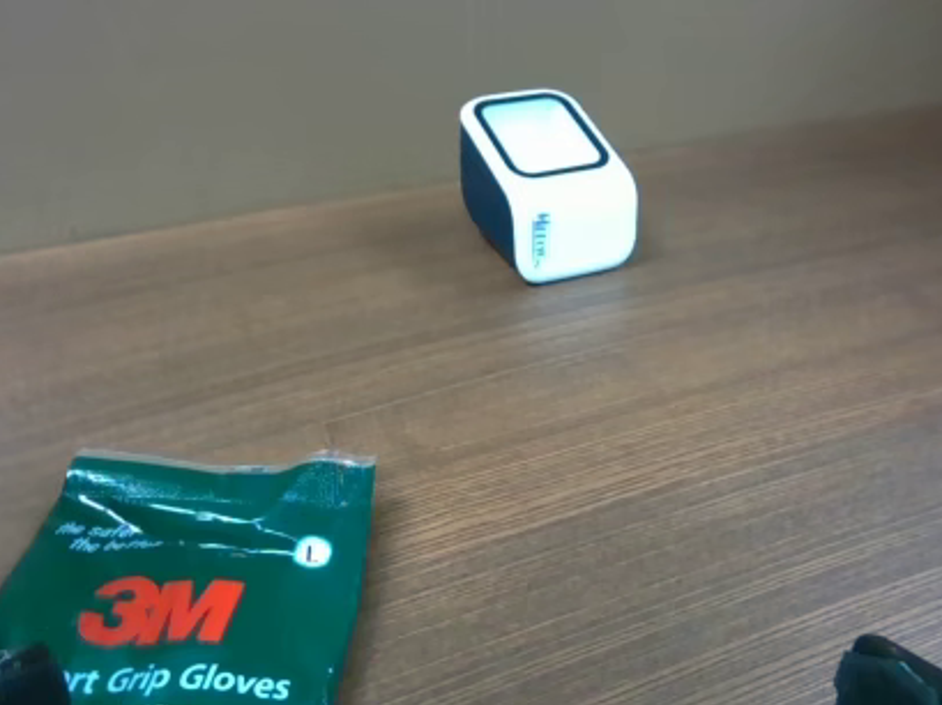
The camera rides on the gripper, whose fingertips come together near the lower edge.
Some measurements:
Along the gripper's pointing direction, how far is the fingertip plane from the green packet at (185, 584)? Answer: approx. 15.2cm
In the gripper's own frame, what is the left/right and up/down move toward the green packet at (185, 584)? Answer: left by 10.1cm; down by 10.7cm
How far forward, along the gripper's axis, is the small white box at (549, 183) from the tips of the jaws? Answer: approx. 40.8cm
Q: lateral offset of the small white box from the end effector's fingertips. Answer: right by 5.6cm
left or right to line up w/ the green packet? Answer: left
